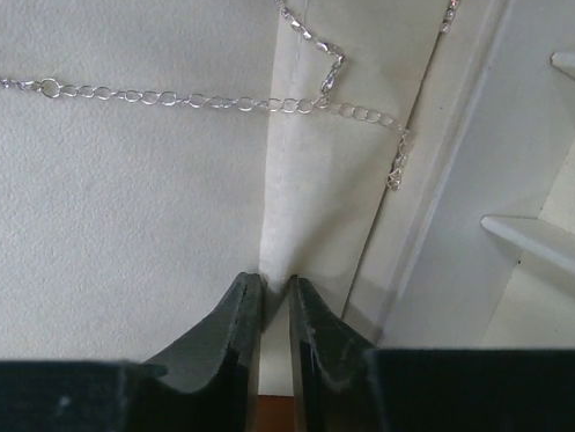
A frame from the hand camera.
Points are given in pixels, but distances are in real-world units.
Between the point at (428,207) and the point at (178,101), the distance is 7.8cm.
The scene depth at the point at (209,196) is 12.3cm.
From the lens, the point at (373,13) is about 11.8cm away.
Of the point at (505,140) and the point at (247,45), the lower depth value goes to the point at (247,45).
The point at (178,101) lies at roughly 11.0cm from the camera.
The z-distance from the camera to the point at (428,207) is 13.6cm.
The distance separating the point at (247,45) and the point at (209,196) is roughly 3.9cm.
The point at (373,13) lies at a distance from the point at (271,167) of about 4.7cm.
